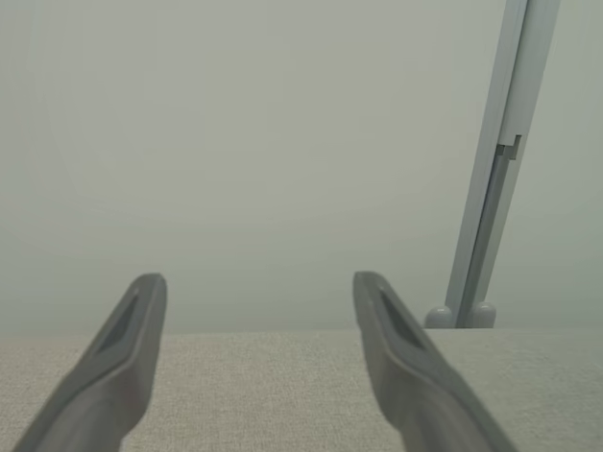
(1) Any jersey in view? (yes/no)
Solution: No
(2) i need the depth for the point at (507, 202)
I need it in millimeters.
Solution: 712
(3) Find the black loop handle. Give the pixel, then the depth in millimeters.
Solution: Not in frame
